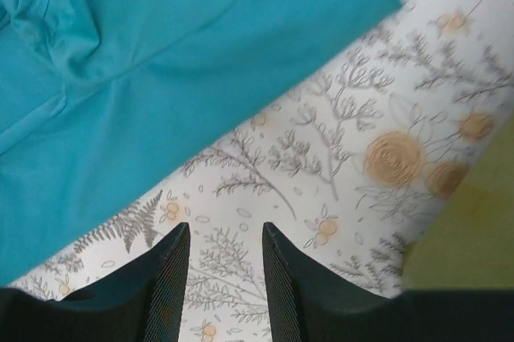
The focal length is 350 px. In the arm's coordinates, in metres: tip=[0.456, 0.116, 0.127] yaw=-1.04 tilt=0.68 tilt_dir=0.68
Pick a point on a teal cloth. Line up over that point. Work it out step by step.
Teal cloth: at (91, 78)
Going straight down, the gripper lands at: (244, 180)
Error right in the image ~ -0.106 m
Error up in the image ~ 0.073 m
Image right, in the arm's axes = (cos(yaw), sin(yaw)) = (cos(-1.04), sin(-1.04)) = (0.506, -0.862)
Image up, in the arm's axes = (-sin(yaw), cos(yaw)) = (0.862, 0.506)
Move = error right * image right + error up * image up = -0.106 * (0.506, -0.862) + 0.073 * (0.862, 0.506) = (0.009, 0.128) m
Goal = tip + move = (0.456, 0.116) + (0.009, 0.128) = (0.465, 0.244) m
Distance to move = sqrt(0.009**2 + 0.128**2) = 0.128 m
Already lined up (within 0.02 m)? 0.128 >= 0.02, so no
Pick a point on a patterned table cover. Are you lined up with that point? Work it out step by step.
Patterned table cover: at (351, 162)
Going straight down, the gripper lands at: (244, 180)
Error right in the image ~ 0.075 m
Error up in the image ~ 0.015 m
Image right, in the arm's axes = (cos(yaw), sin(yaw)) = (cos(-1.04), sin(-1.04)) = (0.506, -0.862)
Image up, in the arm's axes = (-sin(yaw), cos(yaw)) = (0.862, 0.506)
Move = error right * image right + error up * image up = 0.075 * (0.506, -0.862) + 0.015 * (0.862, 0.506) = (0.051, -0.057) m
Goal = tip + move = (0.456, 0.116) + (0.051, -0.057) = (0.507, 0.059) m
Distance to move = sqrt(0.051**2 + (-0.057)**2) = 0.076 m
Lined up (within 0.02 m)? 0.076 >= 0.02, so no
